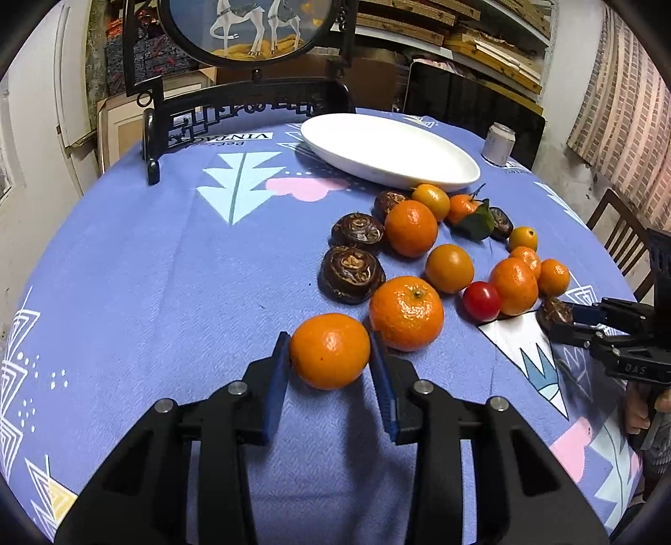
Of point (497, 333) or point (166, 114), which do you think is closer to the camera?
point (497, 333)

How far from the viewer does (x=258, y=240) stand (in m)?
0.199

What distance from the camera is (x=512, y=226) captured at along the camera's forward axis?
23.9 centimetres

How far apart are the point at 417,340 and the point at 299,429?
0.254 ft

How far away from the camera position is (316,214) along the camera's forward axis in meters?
0.230

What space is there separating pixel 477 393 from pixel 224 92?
462mm

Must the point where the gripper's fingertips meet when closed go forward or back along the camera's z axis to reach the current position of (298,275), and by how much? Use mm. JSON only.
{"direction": "forward", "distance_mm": 49}

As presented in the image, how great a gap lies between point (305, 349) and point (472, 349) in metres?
0.119

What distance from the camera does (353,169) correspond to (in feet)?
0.819

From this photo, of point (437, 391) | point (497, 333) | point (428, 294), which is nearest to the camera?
point (437, 391)

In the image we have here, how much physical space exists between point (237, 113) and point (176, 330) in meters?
0.361

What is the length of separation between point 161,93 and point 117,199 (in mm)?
161

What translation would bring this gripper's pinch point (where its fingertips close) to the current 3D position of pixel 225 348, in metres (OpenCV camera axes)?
(-0.062, 0.008, 0.006)

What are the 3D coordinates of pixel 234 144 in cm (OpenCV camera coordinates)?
(-14.7, -19.3, 33.0)

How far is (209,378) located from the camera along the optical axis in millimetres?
122

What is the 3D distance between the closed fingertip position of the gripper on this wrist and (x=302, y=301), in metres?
0.043

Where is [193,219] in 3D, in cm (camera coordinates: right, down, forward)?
(-12.7, -4.9, 20.8)

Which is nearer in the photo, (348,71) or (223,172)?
(223,172)

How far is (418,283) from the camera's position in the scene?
0.477 ft

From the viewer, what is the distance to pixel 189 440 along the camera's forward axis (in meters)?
0.060

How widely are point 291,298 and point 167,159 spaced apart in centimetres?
30.3

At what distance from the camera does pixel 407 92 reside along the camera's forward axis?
0.908 m

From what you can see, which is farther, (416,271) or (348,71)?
(348,71)

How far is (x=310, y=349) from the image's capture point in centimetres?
10.5

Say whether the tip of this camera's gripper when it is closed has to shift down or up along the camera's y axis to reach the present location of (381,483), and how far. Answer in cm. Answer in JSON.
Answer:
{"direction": "down", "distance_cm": 6.9}

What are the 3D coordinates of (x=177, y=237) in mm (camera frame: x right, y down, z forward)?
(-134, -32, 192)

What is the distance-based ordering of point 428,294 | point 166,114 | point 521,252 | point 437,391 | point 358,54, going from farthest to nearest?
1. point 358,54
2. point 166,114
3. point 521,252
4. point 428,294
5. point 437,391
